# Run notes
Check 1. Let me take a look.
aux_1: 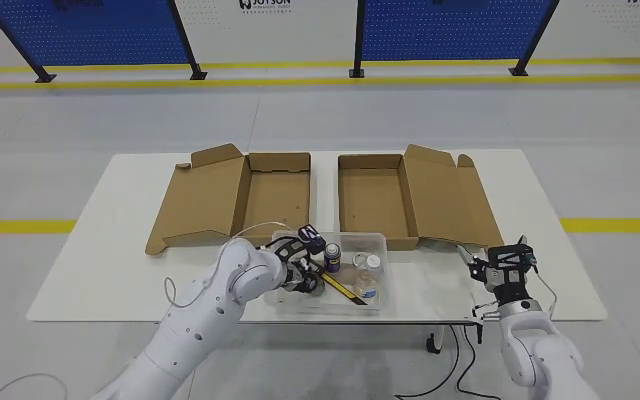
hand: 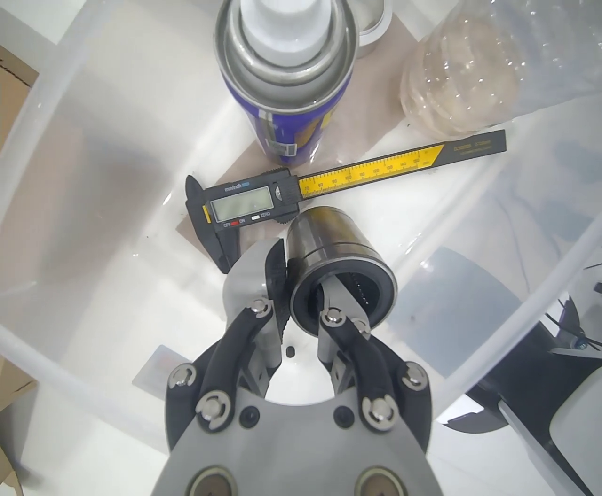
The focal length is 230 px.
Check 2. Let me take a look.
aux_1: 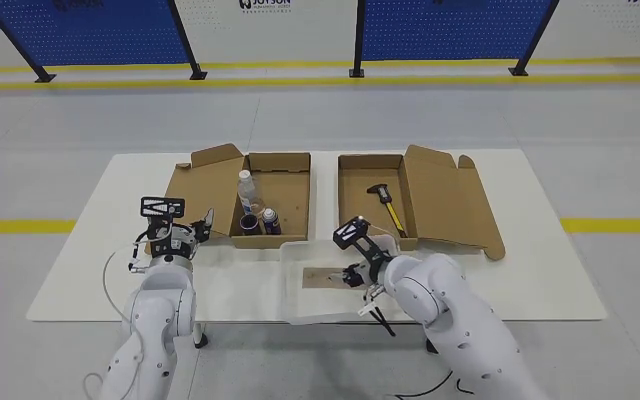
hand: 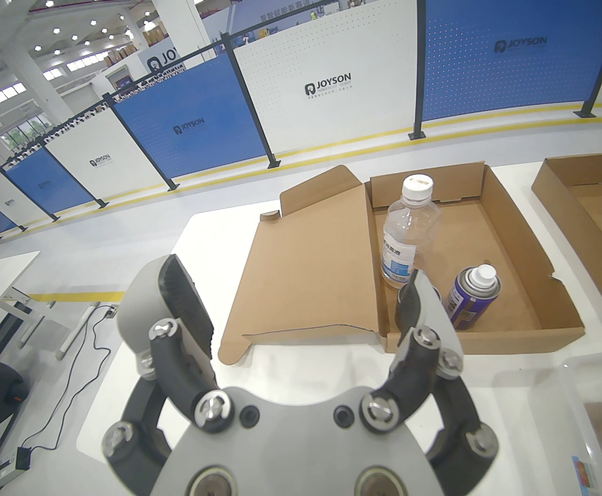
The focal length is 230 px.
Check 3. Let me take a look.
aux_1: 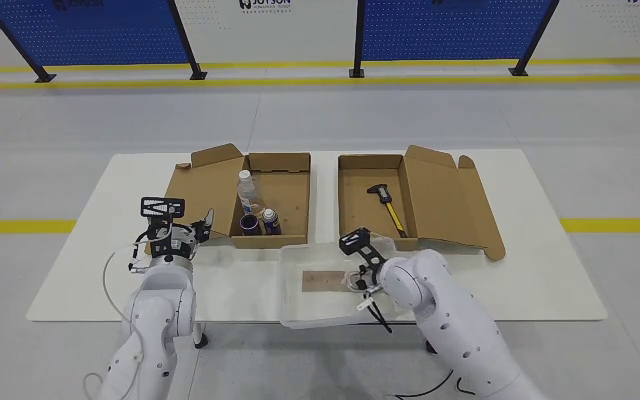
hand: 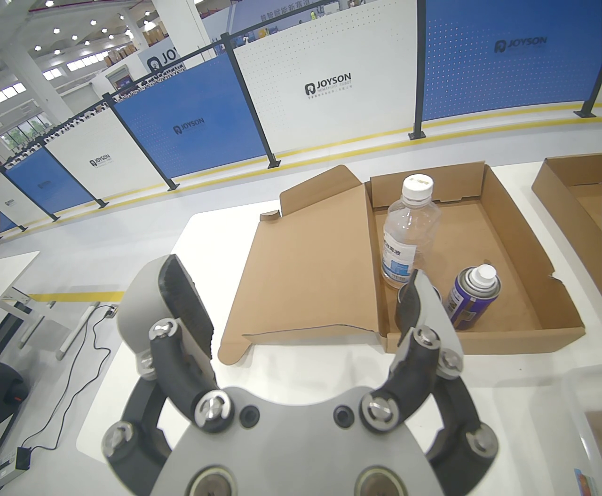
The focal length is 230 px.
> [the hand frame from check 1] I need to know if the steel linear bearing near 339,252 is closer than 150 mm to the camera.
Yes.
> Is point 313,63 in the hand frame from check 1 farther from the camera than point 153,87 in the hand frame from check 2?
No.
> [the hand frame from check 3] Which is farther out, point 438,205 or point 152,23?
Point 152,23.
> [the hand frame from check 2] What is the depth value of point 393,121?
2064 mm.
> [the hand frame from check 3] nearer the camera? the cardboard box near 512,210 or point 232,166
The cardboard box near 512,210.
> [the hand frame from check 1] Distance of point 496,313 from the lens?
198 mm.
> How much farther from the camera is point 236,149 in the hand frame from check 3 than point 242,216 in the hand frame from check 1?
2315 mm.
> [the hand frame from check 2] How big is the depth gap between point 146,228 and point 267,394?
2058 mm.
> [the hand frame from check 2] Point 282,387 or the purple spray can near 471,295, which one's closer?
The purple spray can near 471,295.
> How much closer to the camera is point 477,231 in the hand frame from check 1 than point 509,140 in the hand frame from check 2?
1493 mm.
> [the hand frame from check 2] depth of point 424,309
94 mm.
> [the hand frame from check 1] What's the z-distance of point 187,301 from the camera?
184 mm.
